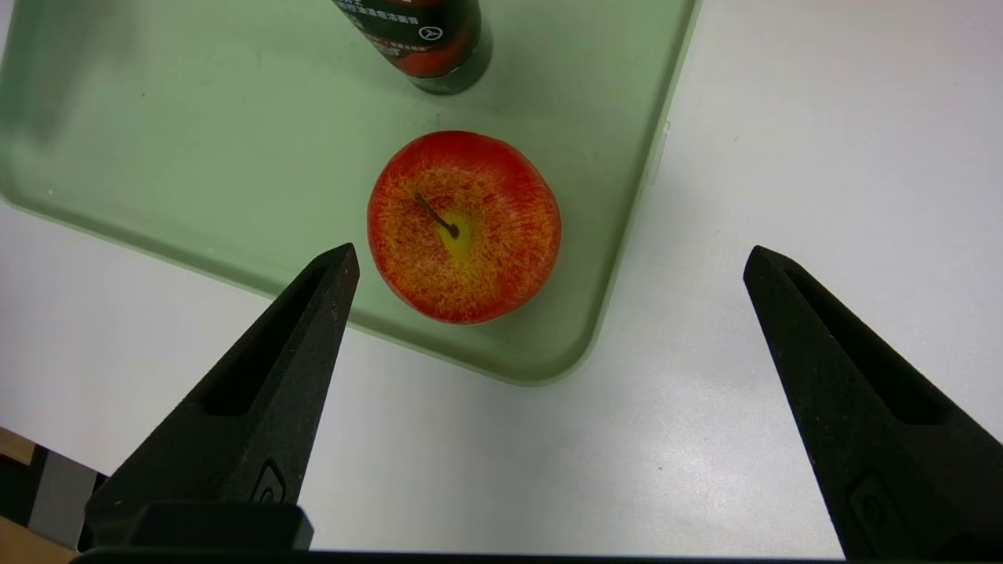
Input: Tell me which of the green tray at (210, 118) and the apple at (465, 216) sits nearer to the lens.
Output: The apple.
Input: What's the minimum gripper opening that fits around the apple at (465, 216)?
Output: 7.4 cm.
